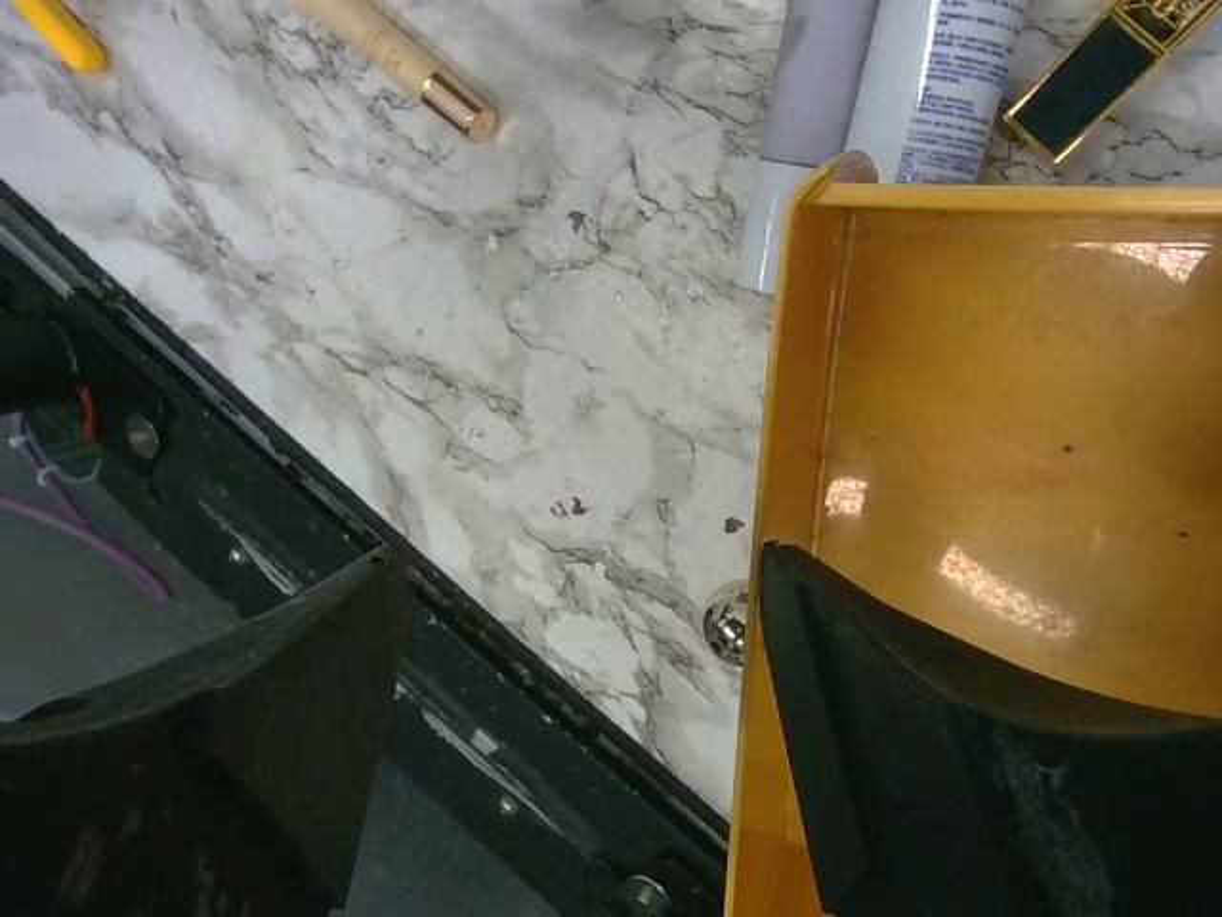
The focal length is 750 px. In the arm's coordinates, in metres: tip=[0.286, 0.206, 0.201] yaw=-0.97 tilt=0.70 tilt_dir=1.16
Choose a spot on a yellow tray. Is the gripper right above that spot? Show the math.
Yellow tray: pixel (995, 409)
Spot straight below the gripper: (790, 390)
Error right in the image ≈ 0.073 m
Error up in the image ≈ 0.019 m, after correcting for the viewing angle (in raw pixels, the point is below the landing spot)
Image right, in the arm's axes = (cos(yaw), sin(yaw)) = (cos(-0.97), sin(-0.97)) = (0.565, -0.825)
Image up, in the arm's axes = (-sin(yaw), cos(yaw)) = (0.825, 0.565)
Move = error right × image right + error up × image up = 0.073 × (0.565, -0.825) + 0.019 × (0.825, 0.565) = (0.057, -0.049) m
Target = tip + move = (0.286, 0.206) + (0.057, -0.049) = (0.343, 0.157) m
Distance to move = √(0.057² + (-0.049)²) = 0.075 m
Lined up (within 0.02 m)? 0.075 ≥ 0.02, so no
